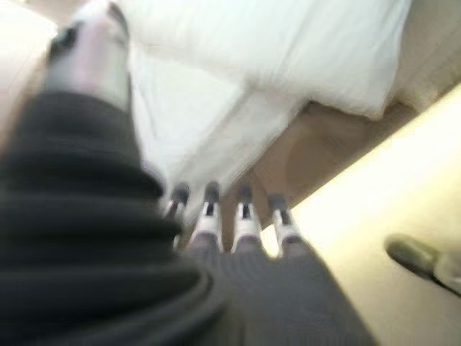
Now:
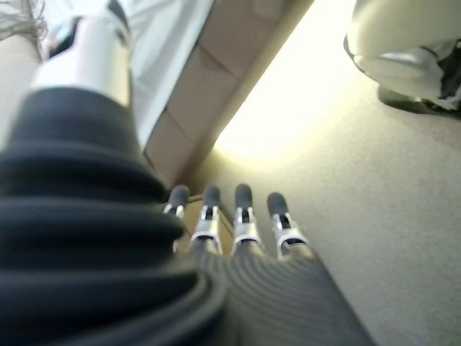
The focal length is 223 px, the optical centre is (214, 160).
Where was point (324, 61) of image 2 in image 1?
[370, 217]
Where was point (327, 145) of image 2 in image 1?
[369, 306]
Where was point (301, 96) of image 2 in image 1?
[344, 241]
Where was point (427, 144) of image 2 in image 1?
out of view
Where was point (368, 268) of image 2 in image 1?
out of view
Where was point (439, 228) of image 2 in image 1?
out of view
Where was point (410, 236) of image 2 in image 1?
out of view
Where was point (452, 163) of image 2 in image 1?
out of view
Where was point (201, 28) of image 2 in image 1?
[255, 165]
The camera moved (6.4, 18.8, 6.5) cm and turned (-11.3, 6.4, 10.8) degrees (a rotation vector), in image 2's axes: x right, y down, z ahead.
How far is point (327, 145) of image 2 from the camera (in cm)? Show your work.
In image 1: (369, 306)
Lens distortion: too large to triangulate
Depth by eye ≈ 53.7 cm
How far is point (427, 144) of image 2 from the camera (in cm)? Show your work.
In image 1: out of view, so can't triangulate
Depth by eye ≈ 43.1 cm
